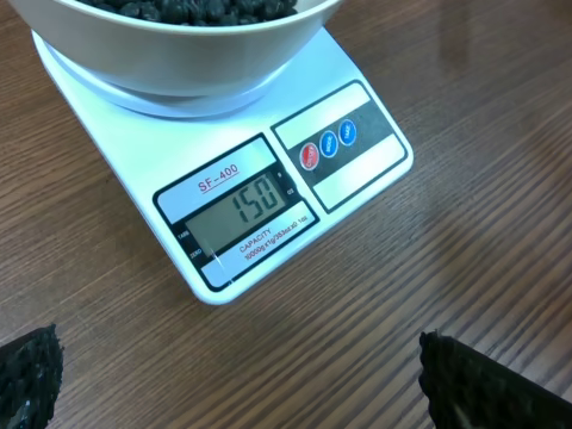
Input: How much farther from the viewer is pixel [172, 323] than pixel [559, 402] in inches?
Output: 4.7 in
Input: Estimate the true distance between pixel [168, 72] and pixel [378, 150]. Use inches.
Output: 5.2 in
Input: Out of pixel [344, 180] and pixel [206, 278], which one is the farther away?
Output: Pixel [344, 180]
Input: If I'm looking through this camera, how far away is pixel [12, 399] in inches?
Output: 2.9 in
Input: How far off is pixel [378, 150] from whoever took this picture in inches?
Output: 9.0 in
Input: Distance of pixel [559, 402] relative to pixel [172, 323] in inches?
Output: 6.2 in
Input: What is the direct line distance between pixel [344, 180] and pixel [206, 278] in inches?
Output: 3.6 in
